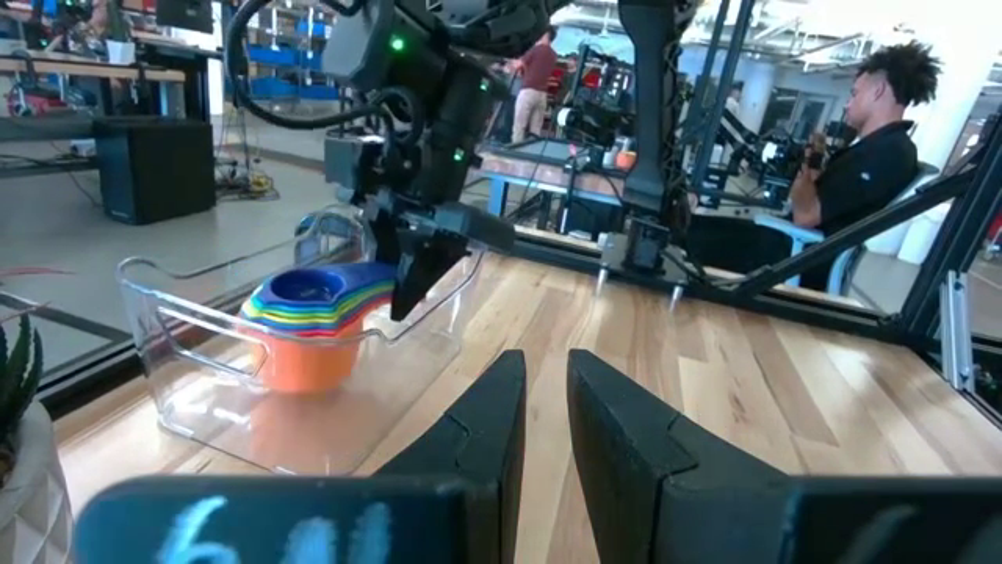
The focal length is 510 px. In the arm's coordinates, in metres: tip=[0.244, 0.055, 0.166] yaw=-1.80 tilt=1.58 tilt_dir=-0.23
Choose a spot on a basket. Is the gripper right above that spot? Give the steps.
Basket: at (187, 390)
Spot straight below the gripper: below the picture
Gap right in the picture ~ -0.221 m
Gap up in the picture ~ 0.225 m
Picture right, in the arm's axes = (cos(yaw), sin(yaw)) = (cos(-1.80), sin(-1.80)) = (-0.227, -0.974)
Picture up, in the arm's axes = (-sin(yaw), cos(yaw)) = (0.974, -0.227)
Move = gap right * picture right + gap up * picture up = -0.221 * (-0.227, -0.974) + 0.225 * (0.974, -0.227) = (0.269, 0.164) m
Target = tip + move = (0.244, 0.055) + (0.269, 0.164) = (0.513, 0.219) m
Distance to move = sqrt(0.269**2 + 0.164**2) = 0.315 m
Lined up (within 0.02 m)? 0.315 >= 0.02, so no
